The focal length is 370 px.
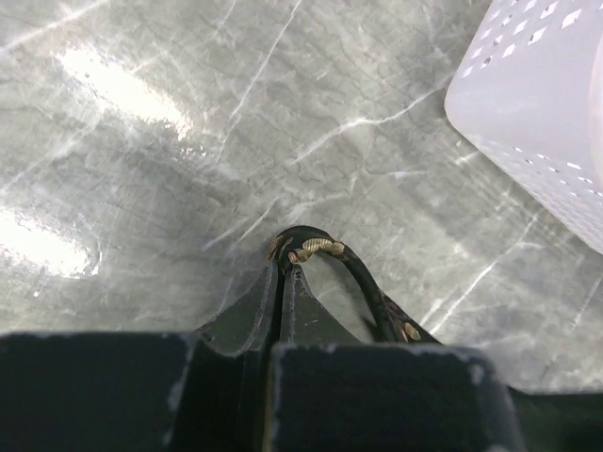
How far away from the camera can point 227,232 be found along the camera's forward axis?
6.63 inches

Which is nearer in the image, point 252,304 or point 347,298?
point 252,304

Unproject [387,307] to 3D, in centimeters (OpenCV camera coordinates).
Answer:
(4.7, 4.2, 19.6)

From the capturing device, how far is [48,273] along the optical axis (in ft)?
0.47

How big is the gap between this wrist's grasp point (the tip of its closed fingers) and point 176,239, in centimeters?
5.1

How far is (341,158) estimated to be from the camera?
184 millimetres

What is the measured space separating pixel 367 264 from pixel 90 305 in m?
0.14

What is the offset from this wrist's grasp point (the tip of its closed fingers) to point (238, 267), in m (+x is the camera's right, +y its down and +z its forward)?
(-0.023, 0.001, 0.025)

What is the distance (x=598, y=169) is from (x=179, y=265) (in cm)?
16.2

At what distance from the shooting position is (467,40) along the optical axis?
200mm

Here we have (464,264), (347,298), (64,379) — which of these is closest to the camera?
(64,379)

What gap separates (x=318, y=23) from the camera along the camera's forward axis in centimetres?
16.6

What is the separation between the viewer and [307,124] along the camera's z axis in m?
0.17

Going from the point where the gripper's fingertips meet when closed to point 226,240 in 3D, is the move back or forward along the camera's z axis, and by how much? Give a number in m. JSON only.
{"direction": "forward", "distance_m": 0.020}

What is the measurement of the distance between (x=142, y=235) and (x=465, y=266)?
0.19m

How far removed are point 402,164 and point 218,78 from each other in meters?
0.10

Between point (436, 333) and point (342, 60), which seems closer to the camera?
point (342, 60)

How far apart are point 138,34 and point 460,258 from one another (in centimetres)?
20.8

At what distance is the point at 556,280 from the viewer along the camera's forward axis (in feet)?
0.90

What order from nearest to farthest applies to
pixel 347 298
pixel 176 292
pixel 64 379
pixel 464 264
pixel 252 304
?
pixel 64 379, pixel 252 304, pixel 176 292, pixel 347 298, pixel 464 264

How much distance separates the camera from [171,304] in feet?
0.54

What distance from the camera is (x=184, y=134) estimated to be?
0.501 ft

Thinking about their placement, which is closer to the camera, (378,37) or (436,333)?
(378,37)

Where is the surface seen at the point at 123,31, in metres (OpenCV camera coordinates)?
(-0.066, -0.074, 0.137)

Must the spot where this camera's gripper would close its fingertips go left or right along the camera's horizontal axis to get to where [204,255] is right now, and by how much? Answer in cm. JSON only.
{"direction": "left", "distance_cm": 3.7}

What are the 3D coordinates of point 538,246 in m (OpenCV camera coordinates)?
(0.169, 0.013, 0.259)

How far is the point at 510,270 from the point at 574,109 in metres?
0.17
